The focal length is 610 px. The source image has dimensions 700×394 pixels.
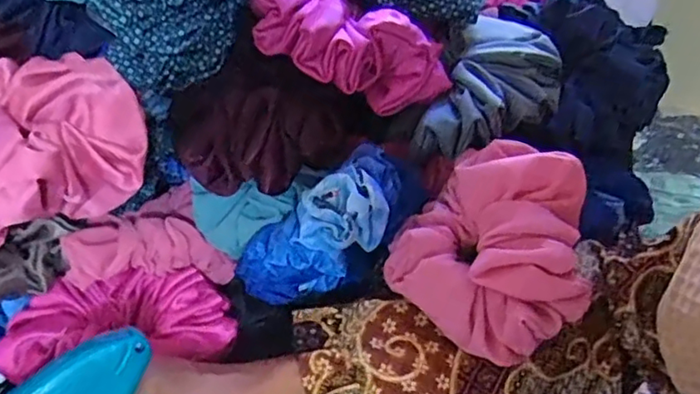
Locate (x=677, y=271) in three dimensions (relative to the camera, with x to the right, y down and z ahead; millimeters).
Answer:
(169, 38, 314)

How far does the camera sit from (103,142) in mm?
355

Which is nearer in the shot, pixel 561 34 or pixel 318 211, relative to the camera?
pixel 318 211

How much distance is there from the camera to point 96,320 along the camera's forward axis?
39.1cm

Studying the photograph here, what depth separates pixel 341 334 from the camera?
13.72 inches

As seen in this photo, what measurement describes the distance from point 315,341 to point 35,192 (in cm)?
16.8

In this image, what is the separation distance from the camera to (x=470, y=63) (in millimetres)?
384

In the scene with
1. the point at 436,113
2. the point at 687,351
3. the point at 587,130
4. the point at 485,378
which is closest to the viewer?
the point at 687,351

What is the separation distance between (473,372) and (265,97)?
0.649 ft

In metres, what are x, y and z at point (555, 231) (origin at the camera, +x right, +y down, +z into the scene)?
(0.107, 0.018, 0.316)

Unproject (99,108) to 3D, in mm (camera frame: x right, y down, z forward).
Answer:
(-147, -52, 356)

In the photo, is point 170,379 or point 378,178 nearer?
point 170,379

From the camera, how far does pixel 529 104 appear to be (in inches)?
14.67

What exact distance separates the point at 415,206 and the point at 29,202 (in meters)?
0.216

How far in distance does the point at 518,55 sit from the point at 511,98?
3.4 centimetres

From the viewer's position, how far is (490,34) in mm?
411

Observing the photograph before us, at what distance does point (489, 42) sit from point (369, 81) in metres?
0.093

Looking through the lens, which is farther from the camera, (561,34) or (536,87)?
(561,34)

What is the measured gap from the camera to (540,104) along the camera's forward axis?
37.8 cm

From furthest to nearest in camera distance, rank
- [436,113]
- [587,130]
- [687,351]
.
[587,130], [436,113], [687,351]

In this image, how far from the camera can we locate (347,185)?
0.343 meters

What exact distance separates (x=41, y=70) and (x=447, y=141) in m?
0.255

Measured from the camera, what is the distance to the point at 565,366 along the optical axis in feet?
1.123
